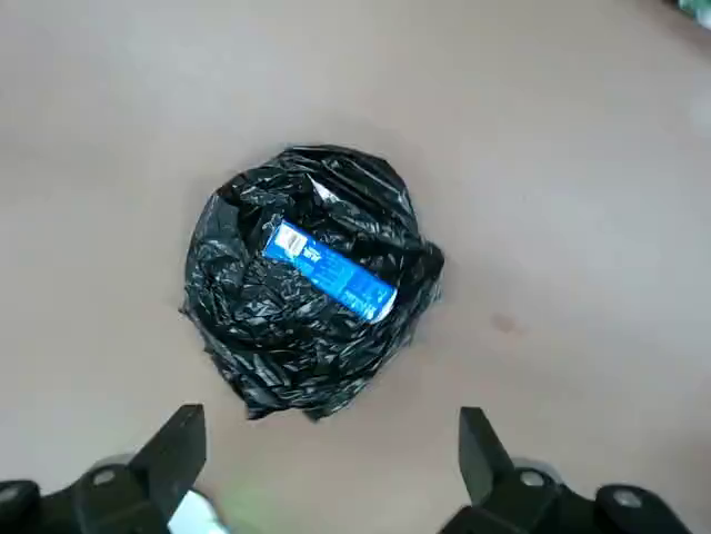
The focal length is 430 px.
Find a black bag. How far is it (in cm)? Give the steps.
Location: (287, 345)
Endpoints: (204, 339), (416, 221)
Span in the image = sqrt((416 - 204)**2 + (339 - 221)**2) = 243 px
Real span ~ 32.9 cm
Depth = focal length * real span / span in the image = 430 * 32.9 / 243 = 58.2 cm
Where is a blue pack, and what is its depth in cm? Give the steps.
Location: (341, 278)
Endpoints: (271, 235), (390, 310)
Span in the image = sqrt((390 - 271)**2 + (310 - 235)**2) = 141 px
Real span ~ 18.5 cm
Depth = focal length * real span / span in the image = 430 * 18.5 / 141 = 56.4 cm
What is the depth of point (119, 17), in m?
0.523
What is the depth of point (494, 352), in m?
0.676
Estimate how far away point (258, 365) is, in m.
0.600
